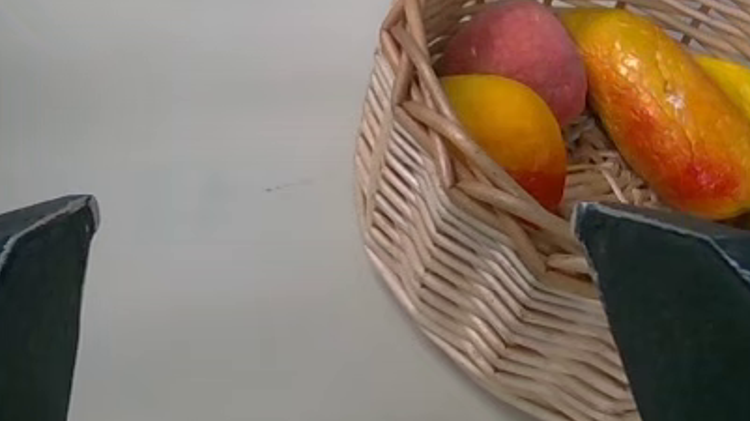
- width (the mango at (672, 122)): 4.5 cm
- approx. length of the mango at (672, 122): 11.0 cm
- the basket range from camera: 22.3 cm
